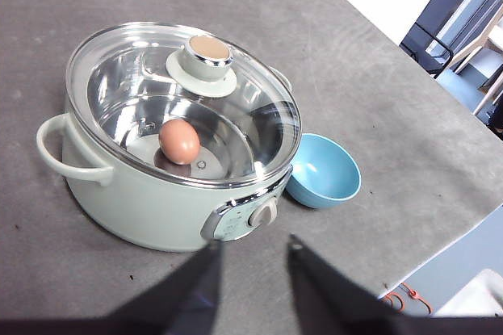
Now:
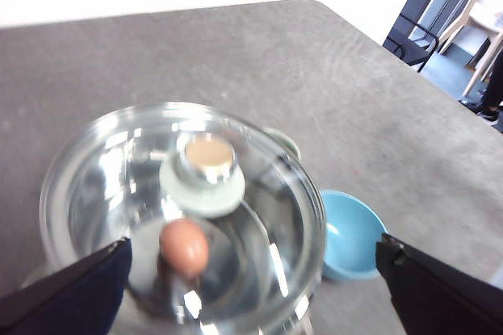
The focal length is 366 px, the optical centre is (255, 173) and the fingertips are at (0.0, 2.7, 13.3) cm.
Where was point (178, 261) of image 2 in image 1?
[173, 149]
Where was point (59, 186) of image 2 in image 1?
[84, 62]
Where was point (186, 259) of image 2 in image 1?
[180, 149]
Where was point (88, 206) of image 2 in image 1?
[107, 97]
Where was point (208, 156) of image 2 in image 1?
[208, 48]
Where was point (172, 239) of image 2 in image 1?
[170, 132]
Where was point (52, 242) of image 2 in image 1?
[74, 99]
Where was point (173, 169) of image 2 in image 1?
[178, 60]
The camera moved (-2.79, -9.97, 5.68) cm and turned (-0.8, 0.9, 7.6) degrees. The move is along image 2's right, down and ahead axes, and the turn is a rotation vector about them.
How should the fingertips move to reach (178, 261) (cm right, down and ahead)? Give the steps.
Same point in image 1: (173, 149)
Lens distortion: small
Without the rotation = (173, 149) rotated by (0.8, -0.9, -7.6) degrees = (164, 155)
Parallax in y = 155 - 261 = -106 px
Pixels from centre = 155 - 173 = -18 px
Depth = (focal length · move down - pixels from centre · move ahead) / parallax = (366 · (-9.97) - (-18) · 5.68) / (-106) = (-3649.02 - (-102.24)) / (-106) = -3546.78 / (-106) = 33.5 cm
Right of the camera = (x - centre x) · depth / focal length = (178 - 255) · 33.5 / 366 = -7.0 cm
Down from the camera = (y - centre y) · depth / focal length = (261 - 173) · 33.5 / 366 = 8.1 cm
From the fingertips = (right, down, depth) - fingertips = (-7.0, 8.1, 33.5) - (0.0, 2.7, 13.3) = (-7.0, 5.4, 20.2) cm
Between the fingers? no
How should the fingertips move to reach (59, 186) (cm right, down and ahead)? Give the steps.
Same point in image 1: (84, 62)
Lens distortion: small
Without the rotation = (84, 62) rotated by (0.8, -0.9, -7.6) degrees = (63, 80)
Parallax in y = 80 - 186 = -106 px
Pixels from centre = 80 - 173 = -93 px
Depth = (focal length · move down - pixels from centre · move ahead) / parallax = (366 · (-9.97) - (-93) · 5.68) / (-106) = (-3649.02 - (-528.24)) / (-106) = -3120.78 / (-106) = 29.4 cm
Right of the camera = (x - centre x) · depth / focal length = (59 - 255) · 29.4 / 366 = -15.7 cm
Down from the camera = (y - centre y) · depth / focal length = (186 - 173) · 29.4 / 366 = 1.0 cm
From the fingertips = (right, down, depth) - fingertips = (-15.7, 1.0, 29.4) - (0.0, 2.7, 13.3) = (-15.7, -1.7, 16.1) cm
Between the fingers? no
